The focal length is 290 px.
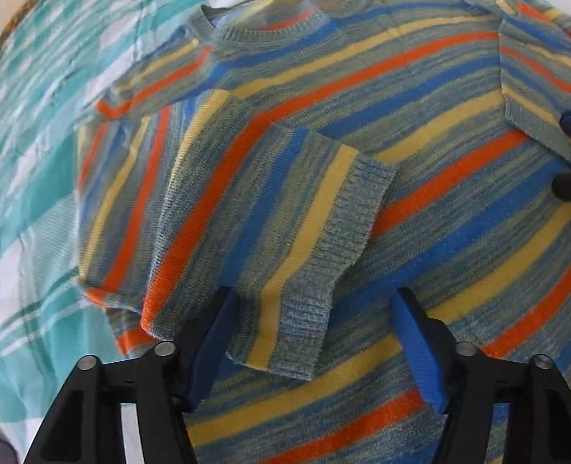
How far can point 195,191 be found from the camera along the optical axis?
4.65 inches

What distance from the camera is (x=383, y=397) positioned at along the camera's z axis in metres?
0.093

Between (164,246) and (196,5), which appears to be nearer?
(164,246)

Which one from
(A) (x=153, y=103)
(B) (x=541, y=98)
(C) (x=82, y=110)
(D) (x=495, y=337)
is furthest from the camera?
(C) (x=82, y=110)

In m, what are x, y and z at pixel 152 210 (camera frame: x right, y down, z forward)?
(-0.076, -0.011, 0.149)

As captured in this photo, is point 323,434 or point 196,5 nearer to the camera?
point 323,434

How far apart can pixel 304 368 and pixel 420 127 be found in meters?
0.122

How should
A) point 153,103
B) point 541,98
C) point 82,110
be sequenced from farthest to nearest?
point 82,110 > point 153,103 > point 541,98

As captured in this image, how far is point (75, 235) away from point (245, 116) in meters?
0.156

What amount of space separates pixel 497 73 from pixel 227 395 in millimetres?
232

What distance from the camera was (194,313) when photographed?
108mm

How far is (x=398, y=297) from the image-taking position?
0.097 m

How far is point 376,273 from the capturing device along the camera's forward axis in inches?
4.25

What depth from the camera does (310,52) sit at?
0.153 m

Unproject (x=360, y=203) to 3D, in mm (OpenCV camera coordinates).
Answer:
(32, -12, 118)

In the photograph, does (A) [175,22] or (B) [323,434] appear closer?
(B) [323,434]

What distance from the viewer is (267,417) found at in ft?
0.336

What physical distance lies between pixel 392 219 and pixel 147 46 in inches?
11.47

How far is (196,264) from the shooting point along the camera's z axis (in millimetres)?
113

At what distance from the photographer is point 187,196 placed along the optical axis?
117 millimetres

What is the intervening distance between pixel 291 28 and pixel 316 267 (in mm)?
161

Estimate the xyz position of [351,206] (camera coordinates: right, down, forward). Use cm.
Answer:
(2.8, -1.1, 11.8)

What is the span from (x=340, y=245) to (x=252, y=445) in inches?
3.87
